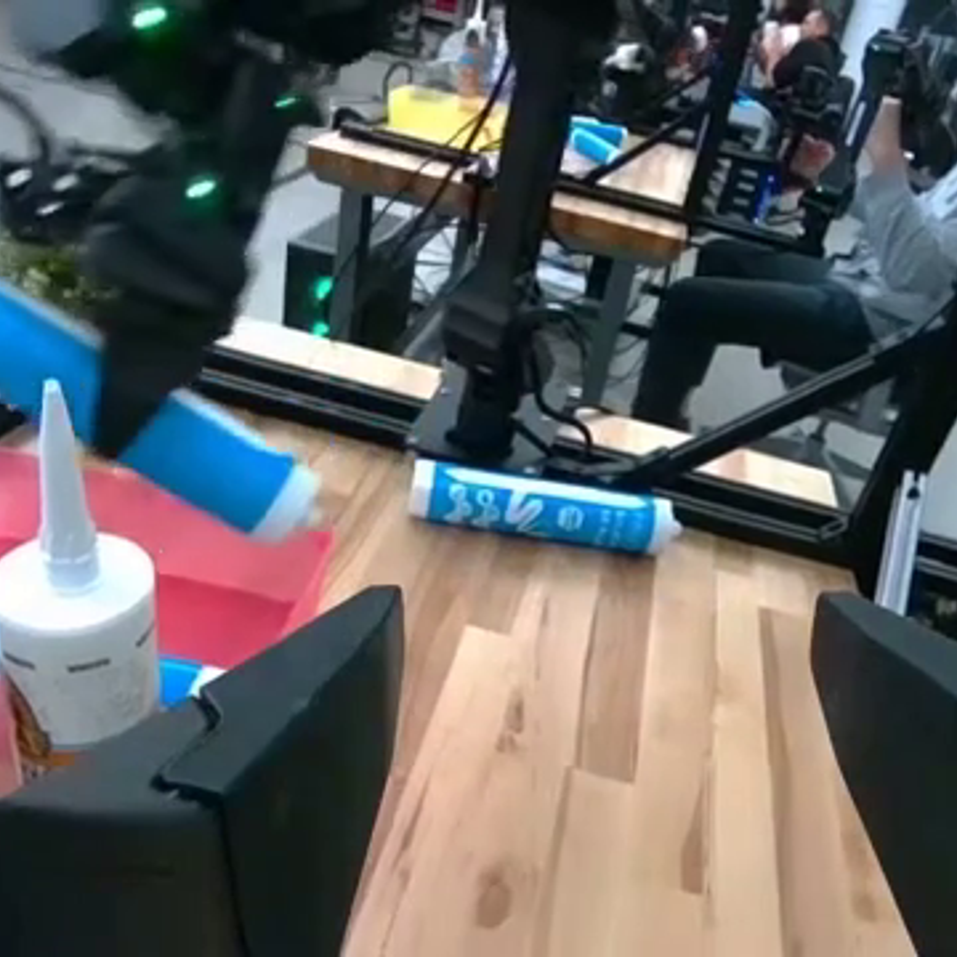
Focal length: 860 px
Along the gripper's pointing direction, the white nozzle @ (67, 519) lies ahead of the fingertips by 6 inches.
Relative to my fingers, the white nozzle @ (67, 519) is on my left.
